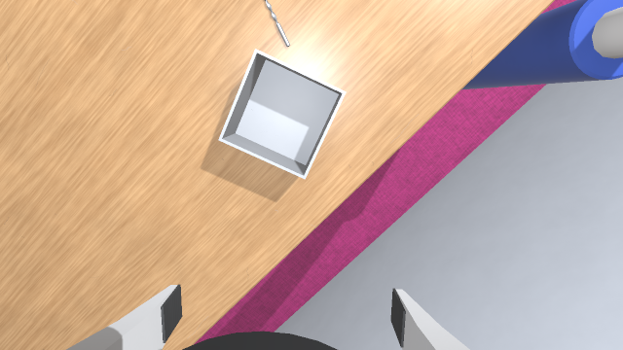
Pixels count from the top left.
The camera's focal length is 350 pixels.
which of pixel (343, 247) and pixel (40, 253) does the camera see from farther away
pixel (343, 247)

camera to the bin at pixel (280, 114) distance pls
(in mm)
392

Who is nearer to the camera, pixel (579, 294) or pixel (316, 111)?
pixel (316, 111)

